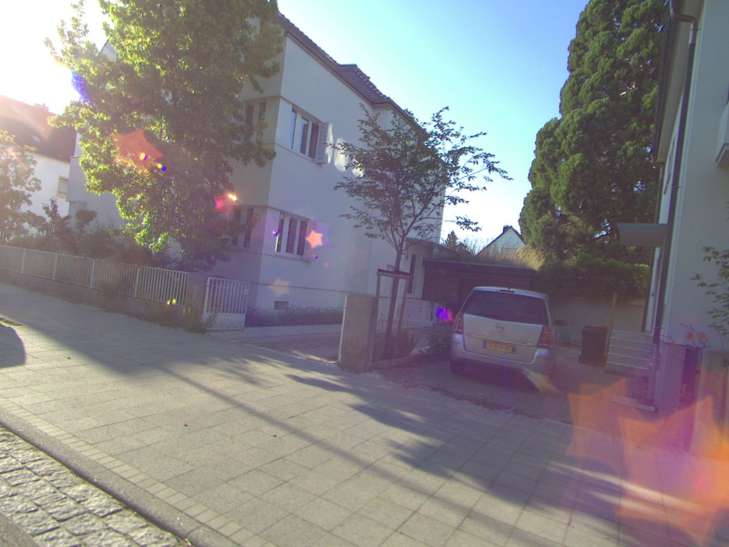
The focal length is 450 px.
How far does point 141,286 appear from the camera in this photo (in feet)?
34.4

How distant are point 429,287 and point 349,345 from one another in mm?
14628

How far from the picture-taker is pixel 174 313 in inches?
376

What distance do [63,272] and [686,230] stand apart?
1434 centimetres

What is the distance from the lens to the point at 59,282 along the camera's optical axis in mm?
12246

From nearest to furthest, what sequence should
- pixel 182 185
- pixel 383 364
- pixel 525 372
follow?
pixel 525 372
pixel 383 364
pixel 182 185

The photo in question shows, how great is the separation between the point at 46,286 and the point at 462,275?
1577 centimetres

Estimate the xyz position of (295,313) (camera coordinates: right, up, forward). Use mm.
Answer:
(-2046, -1132, 13203)

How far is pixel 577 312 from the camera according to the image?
19368 mm

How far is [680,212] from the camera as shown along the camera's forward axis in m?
8.03

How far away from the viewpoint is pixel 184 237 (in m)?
10.6

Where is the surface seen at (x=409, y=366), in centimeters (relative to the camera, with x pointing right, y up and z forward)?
(81, -164, 818)

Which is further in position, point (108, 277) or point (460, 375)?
point (108, 277)

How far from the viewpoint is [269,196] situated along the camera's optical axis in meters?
12.2

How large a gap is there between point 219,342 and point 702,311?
826 cm

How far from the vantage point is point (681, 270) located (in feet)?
24.7

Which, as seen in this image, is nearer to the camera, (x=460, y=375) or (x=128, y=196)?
(x=460, y=375)

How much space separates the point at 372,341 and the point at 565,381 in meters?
4.30

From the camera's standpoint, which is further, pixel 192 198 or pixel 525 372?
pixel 192 198

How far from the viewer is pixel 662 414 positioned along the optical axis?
6.70 meters

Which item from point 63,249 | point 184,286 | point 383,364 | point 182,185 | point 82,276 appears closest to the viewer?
point 383,364

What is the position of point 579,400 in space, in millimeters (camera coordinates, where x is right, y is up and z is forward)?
(3439, -1962, 7217)

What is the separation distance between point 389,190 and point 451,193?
112 cm
